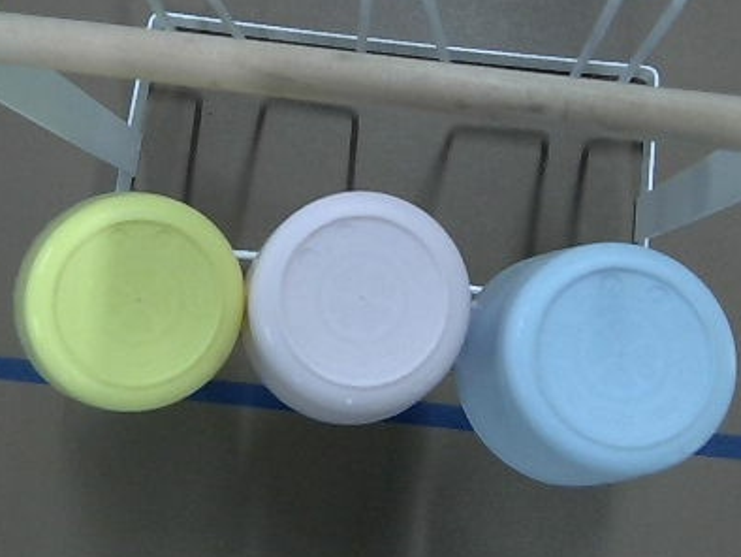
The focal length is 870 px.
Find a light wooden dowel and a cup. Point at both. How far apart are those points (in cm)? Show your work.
Light wooden dowel: pixel (78, 47), depth ≈ 22.3 cm
Cup: pixel (597, 367), depth ≈ 21.4 cm
Difference across the image ≈ 15.3 cm
Depth difference = 22.3 − 21.4 = 0.9 cm
Distance = √(difference across the image² + depth difference²) = √(15.3² + 0.9²) = 15.3 cm
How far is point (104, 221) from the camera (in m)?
0.230
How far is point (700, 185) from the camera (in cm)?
29.0
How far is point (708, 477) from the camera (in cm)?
35.8
